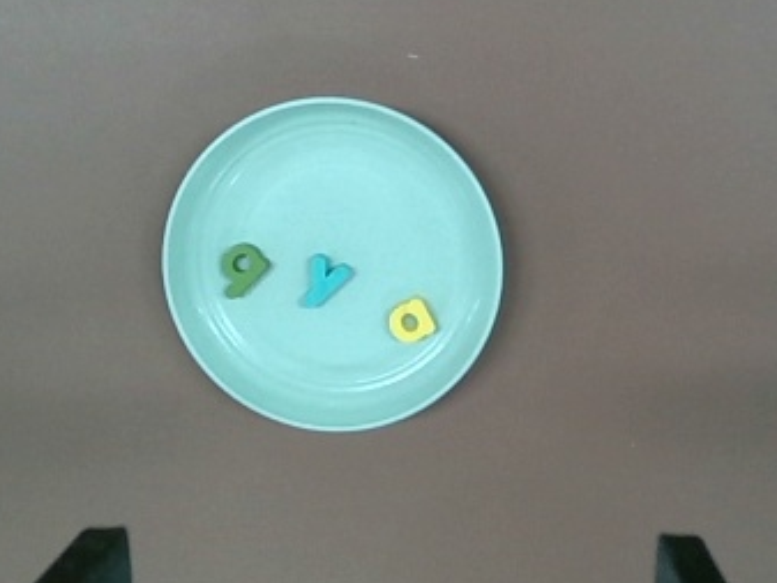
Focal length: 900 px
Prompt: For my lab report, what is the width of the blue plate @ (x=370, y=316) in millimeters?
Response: About 198 mm across.

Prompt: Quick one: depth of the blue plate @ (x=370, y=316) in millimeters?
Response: Approximately 543 mm.

